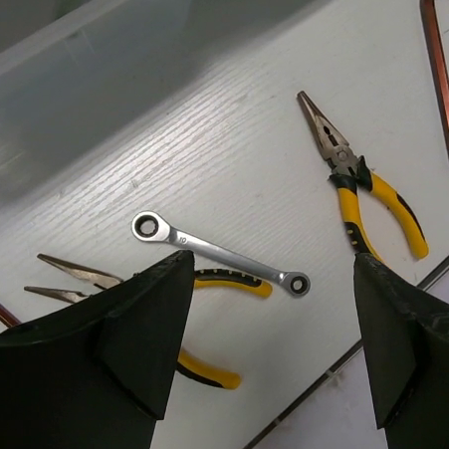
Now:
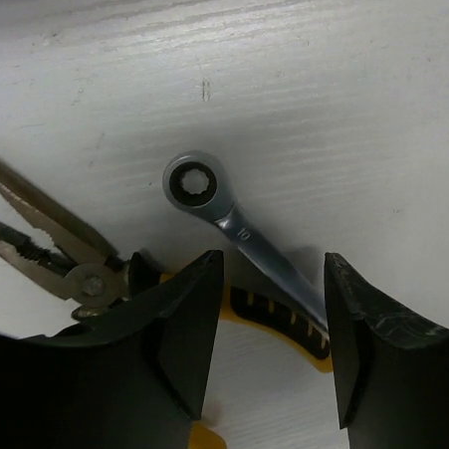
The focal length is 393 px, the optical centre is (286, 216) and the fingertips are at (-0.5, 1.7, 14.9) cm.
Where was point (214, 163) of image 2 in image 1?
[153, 213]
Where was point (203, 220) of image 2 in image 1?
[158, 242]
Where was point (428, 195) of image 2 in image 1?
[269, 181]
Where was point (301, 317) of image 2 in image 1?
[235, 271]
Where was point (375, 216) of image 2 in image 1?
[248, 203]
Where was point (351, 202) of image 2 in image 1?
[232, 202]
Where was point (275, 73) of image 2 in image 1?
[161, 164]
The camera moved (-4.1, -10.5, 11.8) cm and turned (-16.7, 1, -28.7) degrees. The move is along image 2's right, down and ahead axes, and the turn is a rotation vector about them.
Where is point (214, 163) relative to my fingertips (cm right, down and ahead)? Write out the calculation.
In image 1: (153, 213)
Lens distortion: small
Corrected for the turn = (153, 213) rotated by (16.7, -1, 28.7) degrees = (185, 27)
Shift in y = 27 - 163 = -136 px
Pixels from centre = 27 - 216 = -189 px
Depth = (focal length * move down - pixels from centre * move ahead) / shift = (393 * (-10.5) - (-189) * 11.8) / (-136) = (-4126.5 - (-2230.2)) / (-136) = -1896.3 / (-136) = 13.9 cm
Right of the camera = (x - centre x) * depth / focal length = (214 - 286) * 13.9 / 393 = -2.5 cm
Down from the camera = (y - centre y) * depth / focal length = (163 - 216) * 13.9 / 393 = -1.9 cm
From the fingertips = (right, down, depth) - fingertips = (-2.5, -1.9, 13.9) - (-0.5, 1.7, 14.9) = (-2.0, -3.6, -1.0) cm
Between the fingers? no
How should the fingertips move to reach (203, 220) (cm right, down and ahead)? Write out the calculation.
In image 1: (158, 242)
Lens distortion: small
Corrected for the turn = (158, 242) rotated by (16.7, -1, 28.7) degrees = (177, 59)
Shift in y = 59 - 220 = -161 px
Pixels from centre = 59 - 216 = -157 px
Depth = (focal length * move down - pixels from centre * move ahead) / shift = (393 * (-10.5) - (-157) * 11.8) / (-161) = (-4126.5 - (-1852.6)) / (-161) = -2273.9 / (-161) = 14.1 cm
Right of the camera = (x - centre x) * depth / focal length = (203 - 286) * 14.1 / 393 = -3.0 cm
Down from the camera = (y - centre y) * depth / focal length = (220 - 216) * 14.1 / 393 = 0.1 cm
From the fingertips = (right, down, depth) - fingertips = (-3.0, 0.1, 14.1) - (-0.5, 1.7, 14.9) = (-2.5, -1.6, -0.8) cm
Between the fingers? maybe
